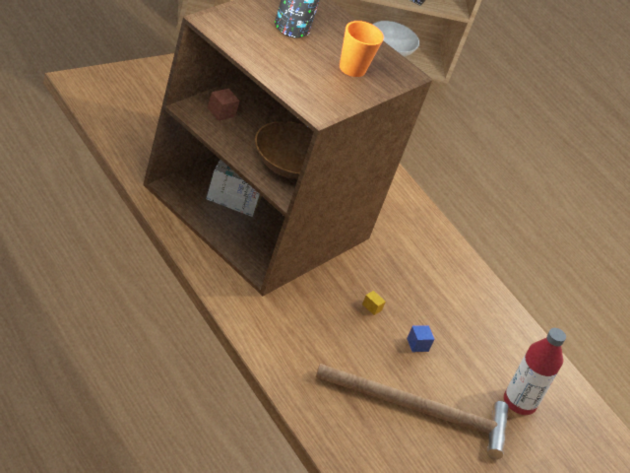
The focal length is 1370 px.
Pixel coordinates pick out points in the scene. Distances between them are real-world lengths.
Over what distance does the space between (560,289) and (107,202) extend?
4.240 feet

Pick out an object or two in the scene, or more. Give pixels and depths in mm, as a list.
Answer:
- bottle (535, 373): 2325 mm
- block (420, 338): 2416 mm

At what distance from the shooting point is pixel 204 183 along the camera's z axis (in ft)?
8.53

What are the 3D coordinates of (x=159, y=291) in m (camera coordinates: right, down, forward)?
(-0.392, 0.138, 3.468)

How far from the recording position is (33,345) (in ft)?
10.60

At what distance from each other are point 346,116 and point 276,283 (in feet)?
1.21

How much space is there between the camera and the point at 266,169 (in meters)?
2.38

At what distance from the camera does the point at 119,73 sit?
109.96 inches

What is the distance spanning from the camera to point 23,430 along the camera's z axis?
10.000ft

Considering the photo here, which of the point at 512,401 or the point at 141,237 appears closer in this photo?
the point at 512,401

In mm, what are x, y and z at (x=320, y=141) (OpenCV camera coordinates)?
(9, -153, 2211)

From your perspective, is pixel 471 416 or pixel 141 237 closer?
pixel 471 416

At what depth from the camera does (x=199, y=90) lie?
247.9 cm

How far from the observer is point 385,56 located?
2.39 meters

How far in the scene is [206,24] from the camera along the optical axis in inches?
91.20

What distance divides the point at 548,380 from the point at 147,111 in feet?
3.17

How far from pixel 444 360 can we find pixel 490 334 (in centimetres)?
12.9

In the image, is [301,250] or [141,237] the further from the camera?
[141,237]
